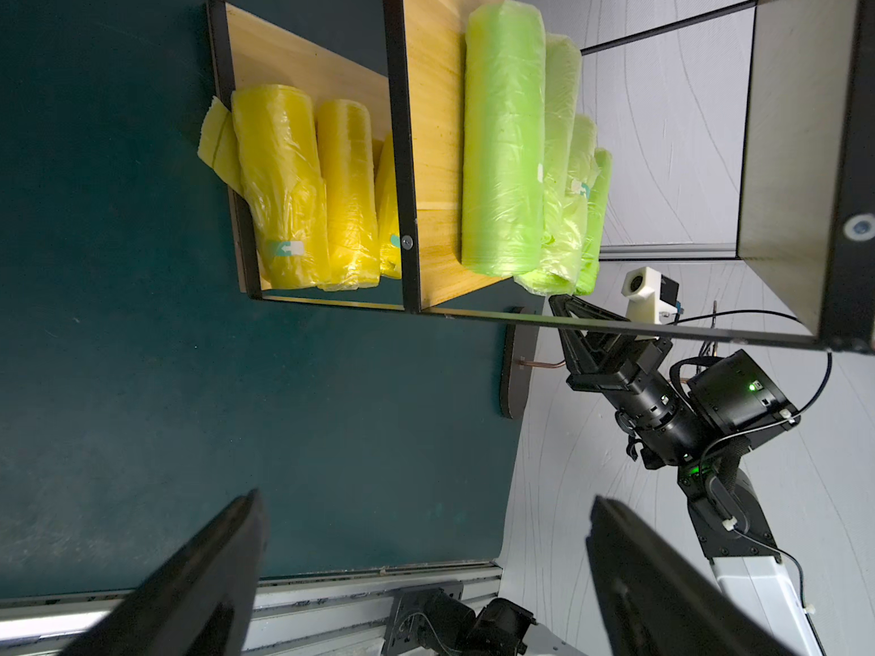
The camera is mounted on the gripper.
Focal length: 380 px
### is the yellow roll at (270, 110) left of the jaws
yes

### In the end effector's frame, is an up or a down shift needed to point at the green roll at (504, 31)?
It's up.

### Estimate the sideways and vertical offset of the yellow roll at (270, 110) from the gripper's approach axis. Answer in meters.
Shift 0.102 m left and 0.082 m up.

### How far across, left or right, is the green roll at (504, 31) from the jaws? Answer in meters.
Approximately 0.040 m right.

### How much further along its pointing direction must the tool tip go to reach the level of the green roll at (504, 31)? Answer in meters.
Around 0.178 m forward.

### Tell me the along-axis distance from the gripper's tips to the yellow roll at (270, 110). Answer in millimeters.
212 mm along the approach axis.

